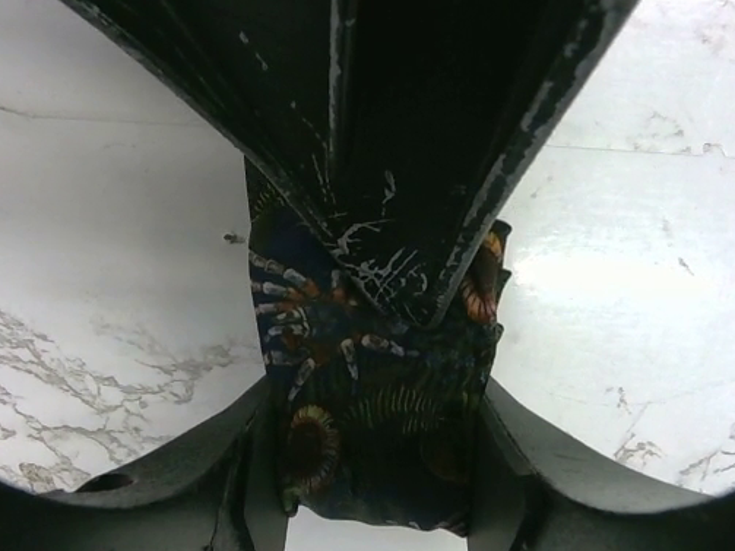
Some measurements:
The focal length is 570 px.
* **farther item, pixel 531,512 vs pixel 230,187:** Pixel 230,187.
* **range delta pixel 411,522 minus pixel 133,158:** -2.6 cm.
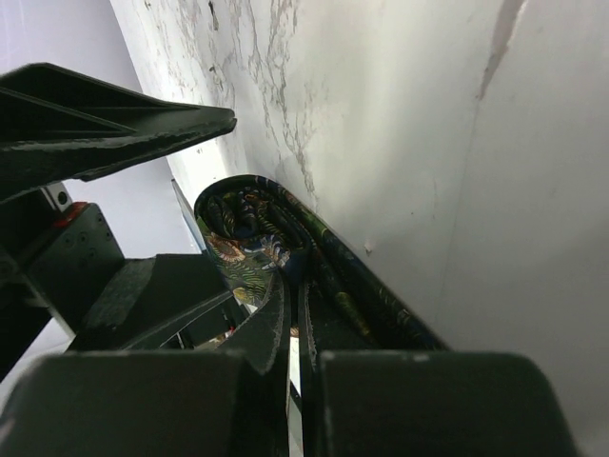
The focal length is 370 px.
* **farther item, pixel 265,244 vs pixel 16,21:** Pixel 16,21.
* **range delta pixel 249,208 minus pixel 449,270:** 7.4 cm.
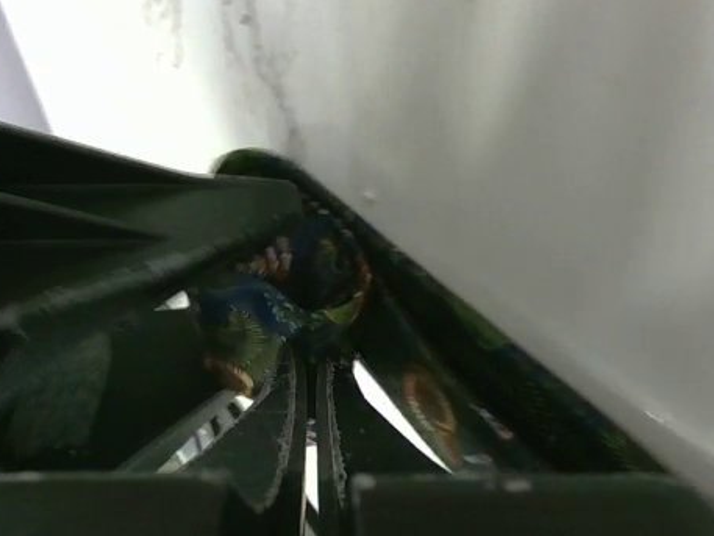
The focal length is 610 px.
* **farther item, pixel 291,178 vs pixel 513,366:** Pixel 291,178.
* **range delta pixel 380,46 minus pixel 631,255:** 2.6 cm.
